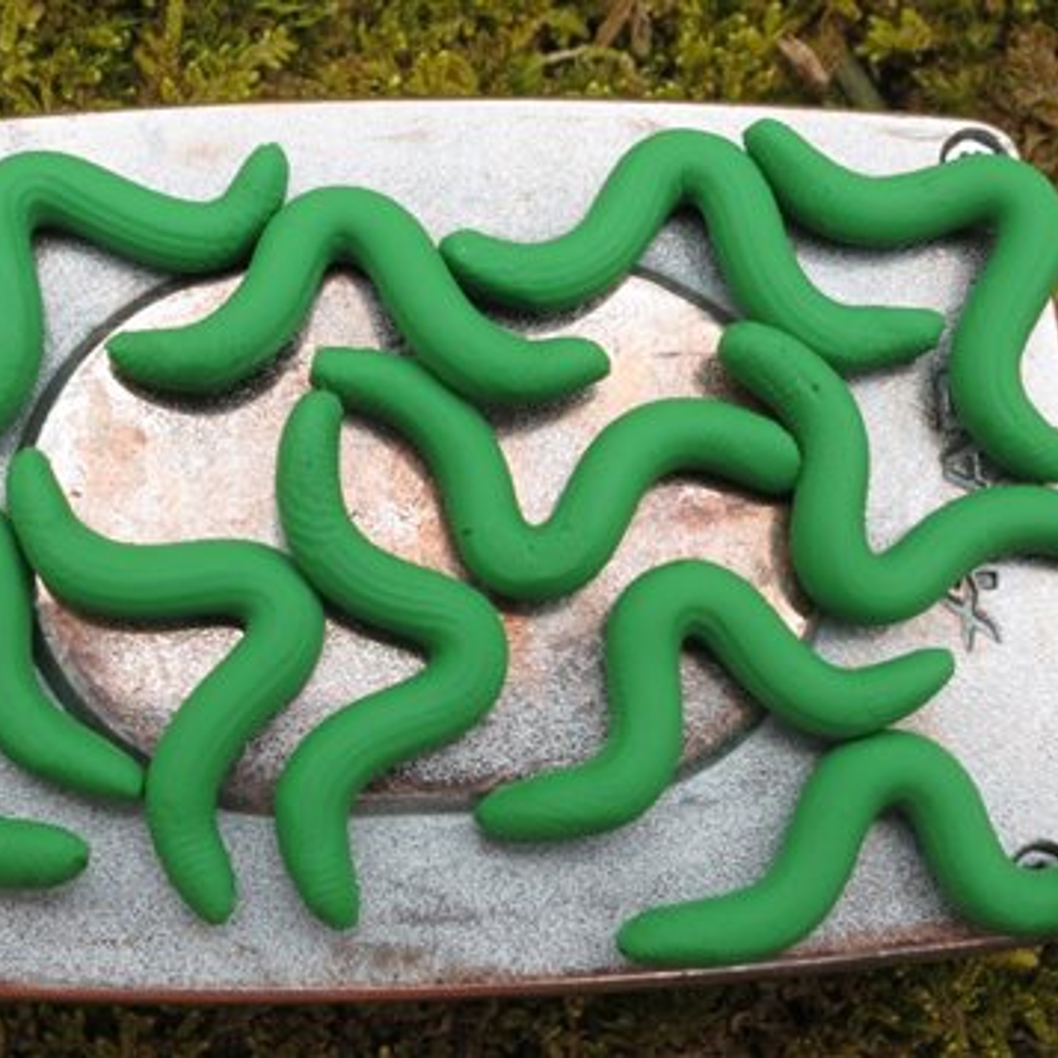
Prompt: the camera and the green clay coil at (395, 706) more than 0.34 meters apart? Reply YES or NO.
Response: NO

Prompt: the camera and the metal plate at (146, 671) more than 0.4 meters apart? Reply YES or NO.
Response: NO

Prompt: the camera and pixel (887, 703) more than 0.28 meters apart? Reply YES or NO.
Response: NO

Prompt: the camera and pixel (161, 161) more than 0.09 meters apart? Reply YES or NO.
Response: YES

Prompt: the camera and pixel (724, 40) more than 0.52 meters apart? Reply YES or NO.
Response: NO

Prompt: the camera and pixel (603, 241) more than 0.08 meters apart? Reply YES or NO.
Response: YES

